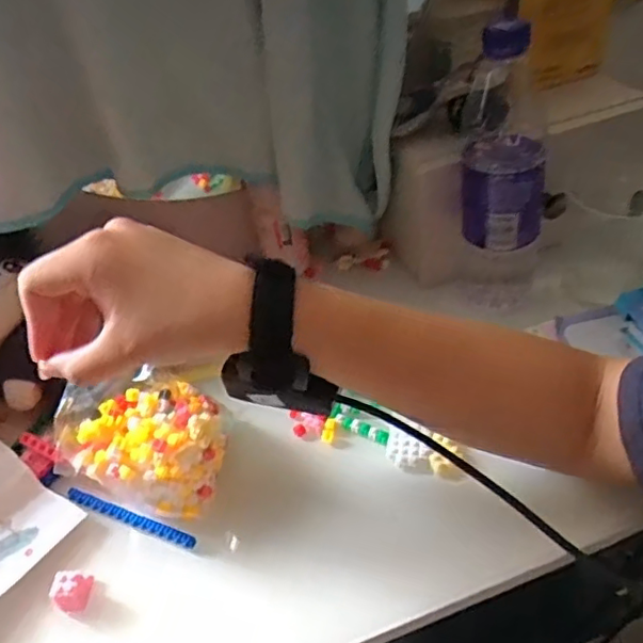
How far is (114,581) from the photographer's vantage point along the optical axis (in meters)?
0.393

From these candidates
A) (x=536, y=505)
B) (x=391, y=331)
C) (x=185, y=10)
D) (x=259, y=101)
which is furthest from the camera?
(x=259, y=101)

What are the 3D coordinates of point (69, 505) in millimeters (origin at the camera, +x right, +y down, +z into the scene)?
(-166, 121, 423)

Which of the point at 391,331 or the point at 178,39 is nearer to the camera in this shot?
the point at 391,331

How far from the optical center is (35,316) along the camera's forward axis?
1.069 feet

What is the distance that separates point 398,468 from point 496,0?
0.411 m

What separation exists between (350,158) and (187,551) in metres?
0.331

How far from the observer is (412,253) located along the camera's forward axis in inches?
22.40

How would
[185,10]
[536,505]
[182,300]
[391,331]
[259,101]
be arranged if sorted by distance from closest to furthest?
[182,300] → [391,331] → [536,505] → [185,10] → [259,101]

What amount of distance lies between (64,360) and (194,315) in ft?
0.247

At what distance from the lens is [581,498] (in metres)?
0.384

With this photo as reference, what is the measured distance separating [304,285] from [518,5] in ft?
1.250

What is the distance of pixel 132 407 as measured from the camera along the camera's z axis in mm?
428

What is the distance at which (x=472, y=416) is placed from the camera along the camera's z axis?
358mm

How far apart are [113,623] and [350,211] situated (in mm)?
366

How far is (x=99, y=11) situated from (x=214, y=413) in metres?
0.289

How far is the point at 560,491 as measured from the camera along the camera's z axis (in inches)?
15.24

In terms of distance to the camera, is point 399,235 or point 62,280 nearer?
point 62,280

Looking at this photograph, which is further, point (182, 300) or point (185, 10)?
point (185, 10)

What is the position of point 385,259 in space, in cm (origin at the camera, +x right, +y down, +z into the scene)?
(6.1, -5.9, 59.7)

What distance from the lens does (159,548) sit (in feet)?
1.331

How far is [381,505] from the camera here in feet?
1.344

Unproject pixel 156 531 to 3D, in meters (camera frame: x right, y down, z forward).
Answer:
(-0.106, 0.135, 0.411)
